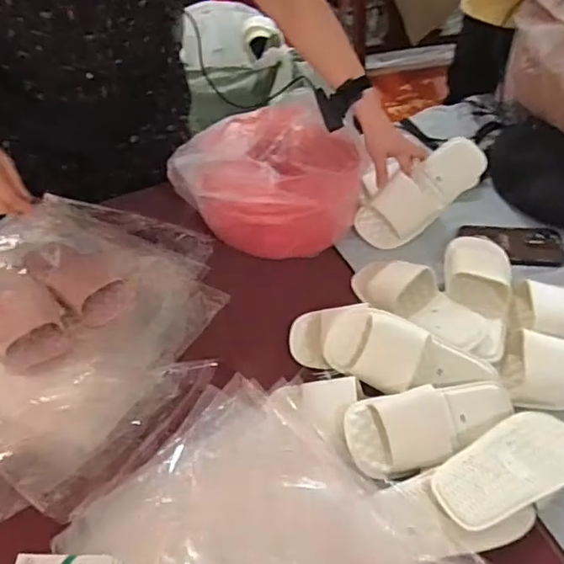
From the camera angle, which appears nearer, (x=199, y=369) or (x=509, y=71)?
(x=199, y=369)

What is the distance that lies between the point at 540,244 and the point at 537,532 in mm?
454

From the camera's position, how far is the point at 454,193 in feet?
2.985

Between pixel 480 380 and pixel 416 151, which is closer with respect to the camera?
pixel 480 380

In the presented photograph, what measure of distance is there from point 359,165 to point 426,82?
0.846 m

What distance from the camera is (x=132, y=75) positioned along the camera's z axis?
917 millimetres

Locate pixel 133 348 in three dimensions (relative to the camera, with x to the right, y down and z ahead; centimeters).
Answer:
(-20.6, 9.2, 76.6)

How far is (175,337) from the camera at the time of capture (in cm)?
78.6

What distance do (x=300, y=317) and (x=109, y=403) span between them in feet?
0.940

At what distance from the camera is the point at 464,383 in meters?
0.723

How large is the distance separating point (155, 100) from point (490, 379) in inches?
28.72

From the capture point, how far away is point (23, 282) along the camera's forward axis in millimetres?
831

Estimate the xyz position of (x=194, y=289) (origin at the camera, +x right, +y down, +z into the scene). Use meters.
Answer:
(-0.131, 0.012, 0.833)

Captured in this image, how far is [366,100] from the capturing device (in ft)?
2.836

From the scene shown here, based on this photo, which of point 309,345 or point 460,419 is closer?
point 460,419

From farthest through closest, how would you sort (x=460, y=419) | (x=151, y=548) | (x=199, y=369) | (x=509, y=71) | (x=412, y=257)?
(x=509, y=71) → (x=412, y=257) → (x=199, y=369) → (x=460, y=419) → (x=151, y=548)

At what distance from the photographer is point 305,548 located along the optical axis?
23.29 inches

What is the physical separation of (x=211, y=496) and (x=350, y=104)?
60.7 cm

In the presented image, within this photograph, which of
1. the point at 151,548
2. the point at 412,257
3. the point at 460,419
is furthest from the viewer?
the point at 412,257

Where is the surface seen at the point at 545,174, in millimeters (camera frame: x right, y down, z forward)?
(447, -182, 938)

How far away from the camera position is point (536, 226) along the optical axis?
2.997 feet

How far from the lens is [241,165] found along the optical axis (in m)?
0.865

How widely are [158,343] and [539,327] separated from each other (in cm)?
52.7
